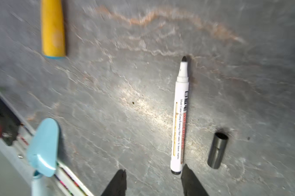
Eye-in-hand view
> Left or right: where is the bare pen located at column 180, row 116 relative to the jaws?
right
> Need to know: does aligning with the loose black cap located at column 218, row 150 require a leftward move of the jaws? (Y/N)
N.
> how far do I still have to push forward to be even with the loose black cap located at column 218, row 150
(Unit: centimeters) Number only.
4.6
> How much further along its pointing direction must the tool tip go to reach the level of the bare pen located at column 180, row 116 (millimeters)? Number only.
66
